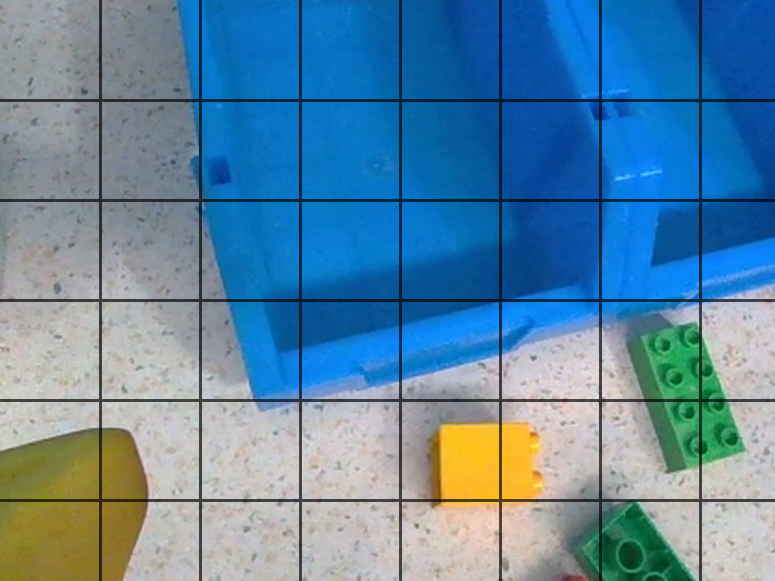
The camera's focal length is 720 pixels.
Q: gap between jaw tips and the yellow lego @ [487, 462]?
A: about 215 mm
